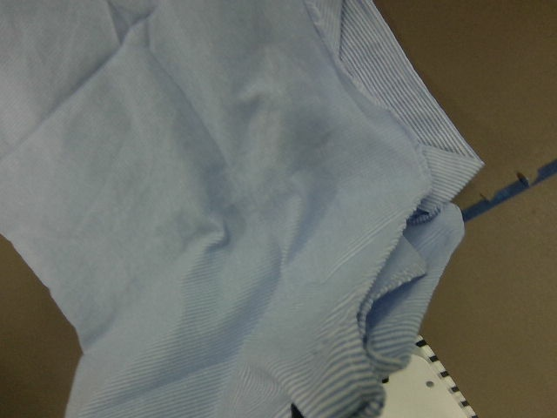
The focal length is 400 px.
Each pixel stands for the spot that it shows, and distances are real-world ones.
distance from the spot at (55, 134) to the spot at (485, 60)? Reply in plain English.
Straight line: 33.7 centimeters.
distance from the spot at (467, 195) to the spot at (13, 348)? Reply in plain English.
Straight line: 47.6 centimeters.
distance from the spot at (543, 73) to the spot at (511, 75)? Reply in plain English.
Straight line: 2.1 centimeters.
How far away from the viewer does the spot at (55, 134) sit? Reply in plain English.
Around 33.2 centimeters.
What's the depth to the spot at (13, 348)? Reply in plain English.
I'd estimate 43.1 centimeters.
